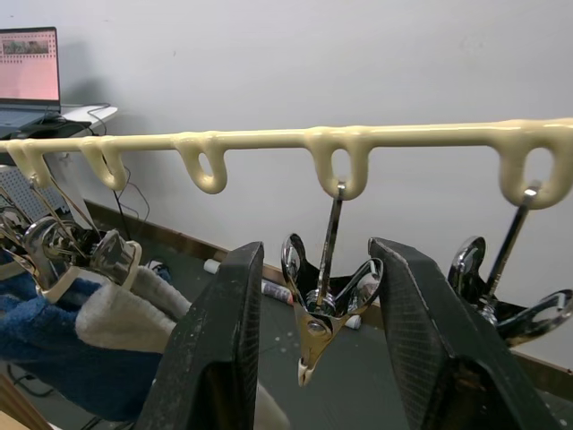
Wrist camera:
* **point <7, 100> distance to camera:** 100 cm
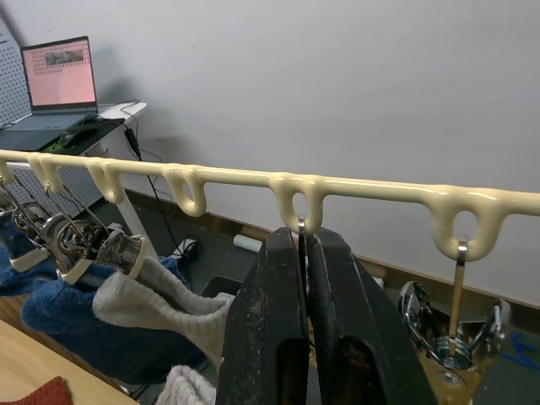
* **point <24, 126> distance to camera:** 104 cm
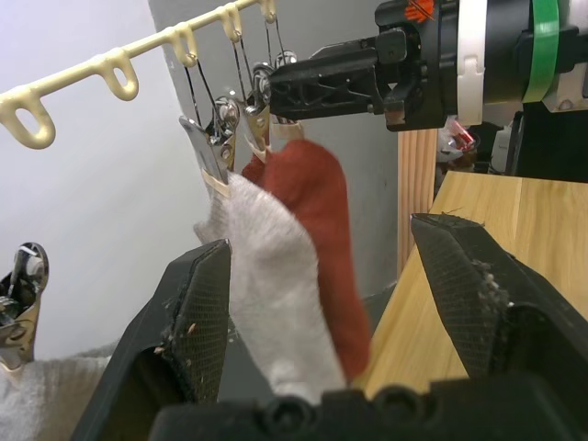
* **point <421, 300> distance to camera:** 36 cm
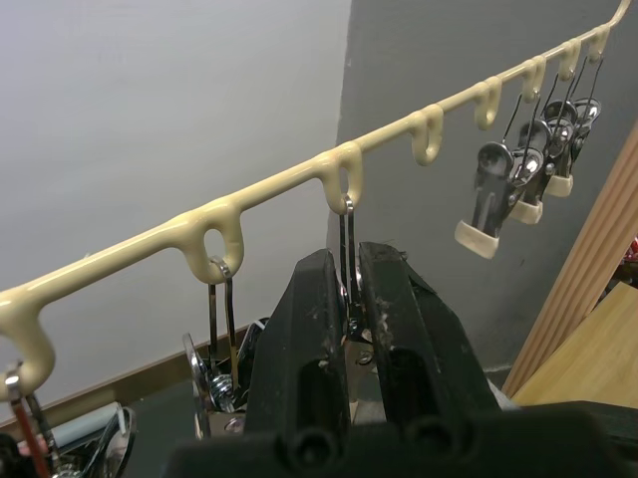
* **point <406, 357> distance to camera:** 7 cm
